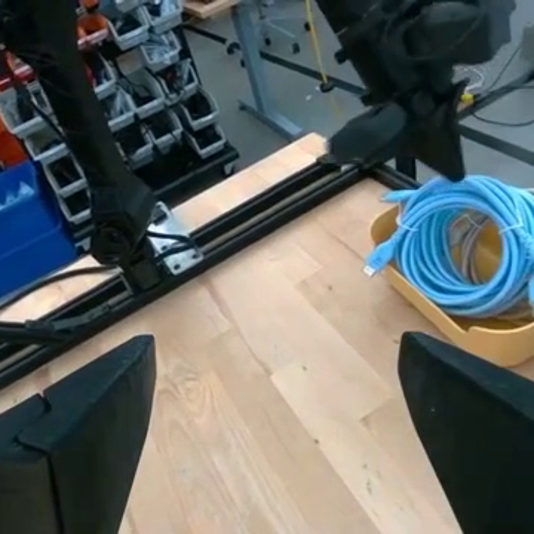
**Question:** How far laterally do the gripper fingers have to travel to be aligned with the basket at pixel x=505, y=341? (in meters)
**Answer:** 0.226 meters to the right.

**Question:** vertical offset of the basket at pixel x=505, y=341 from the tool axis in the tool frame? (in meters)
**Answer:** 0.147 meters down.

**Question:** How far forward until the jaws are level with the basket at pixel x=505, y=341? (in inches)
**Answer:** 10.6 inches.

